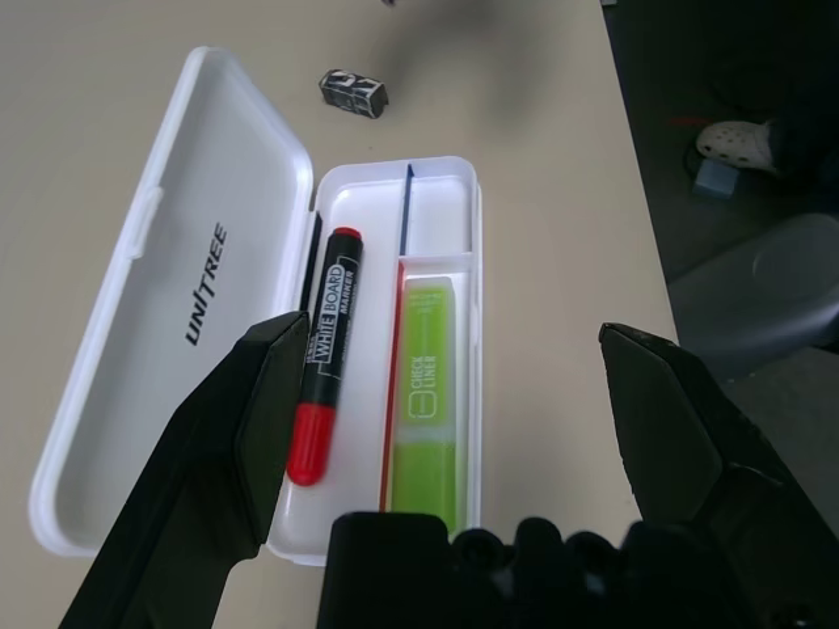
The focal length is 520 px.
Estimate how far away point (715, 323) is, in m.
0.386
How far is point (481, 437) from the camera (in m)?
0.223
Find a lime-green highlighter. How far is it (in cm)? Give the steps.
Location: (424, 481)
Edge pixels: (396, 406), (455, 404)
Size in pixels = √((455 − 396)² + (406 − 404)²) = 59 px
Physical size ≈ 2.5 cm
Depth = focal length × physical size / size in pixels = 520 × 2.5 / 59 = 22.0 cm
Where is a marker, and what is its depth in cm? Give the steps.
Location: (342, 261)
Edge pixels: (303, 485), (348, 227)
Size in pixels = √((348 − 303)² + (485 − 227)²) = 262 px
Physical size ≈ 12.4 cm
Depth = focal length × physical size / size in pixels = 520 × 12.4 / 262 = 24.6 cm
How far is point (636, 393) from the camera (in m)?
0.104
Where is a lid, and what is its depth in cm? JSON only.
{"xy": [207, 262], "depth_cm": 20.8}
